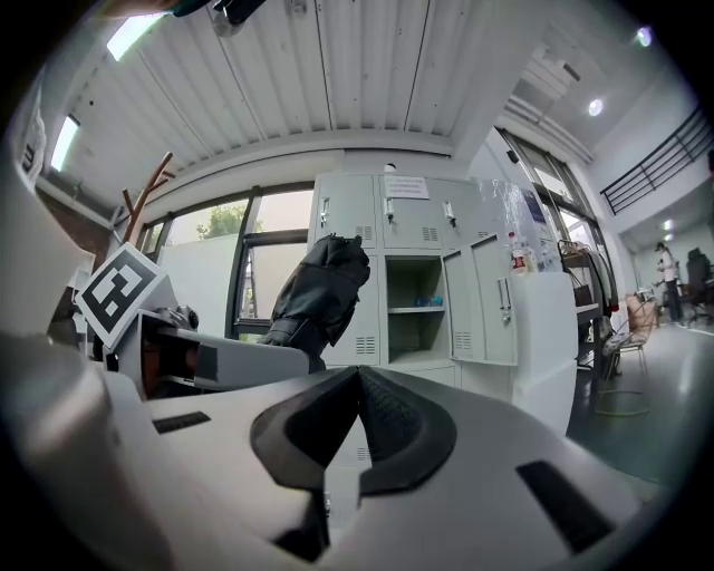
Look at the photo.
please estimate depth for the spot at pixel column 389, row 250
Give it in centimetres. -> I'd say 66.9 centimetres.
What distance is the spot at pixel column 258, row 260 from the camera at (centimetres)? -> The depth is 150.7 centimetres.
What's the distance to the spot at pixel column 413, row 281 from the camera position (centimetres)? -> The depth is 104.6 centimetres.
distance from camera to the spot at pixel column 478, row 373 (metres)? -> I'd estimate 0.544 metres.
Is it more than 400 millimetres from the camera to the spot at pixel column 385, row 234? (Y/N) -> Y
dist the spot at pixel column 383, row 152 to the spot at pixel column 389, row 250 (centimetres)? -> Just about 140.2 centimetres.
